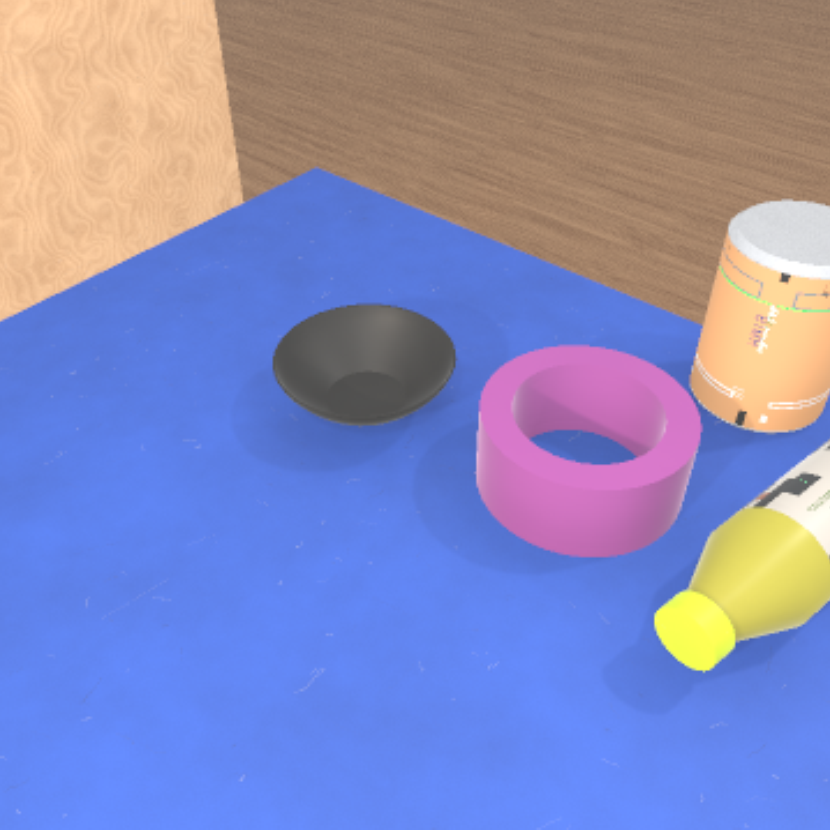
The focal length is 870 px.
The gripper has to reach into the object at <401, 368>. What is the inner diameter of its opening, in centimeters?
10.3
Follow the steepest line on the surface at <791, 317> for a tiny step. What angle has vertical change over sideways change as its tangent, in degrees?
90
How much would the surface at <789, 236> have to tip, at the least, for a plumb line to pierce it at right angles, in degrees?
0
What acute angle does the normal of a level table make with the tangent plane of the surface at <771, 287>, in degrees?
0
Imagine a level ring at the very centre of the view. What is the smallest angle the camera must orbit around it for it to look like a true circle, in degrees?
48
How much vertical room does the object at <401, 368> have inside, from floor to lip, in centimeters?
3.1
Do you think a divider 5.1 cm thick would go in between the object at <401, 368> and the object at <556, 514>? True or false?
false
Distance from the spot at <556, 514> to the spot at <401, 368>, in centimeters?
15.4
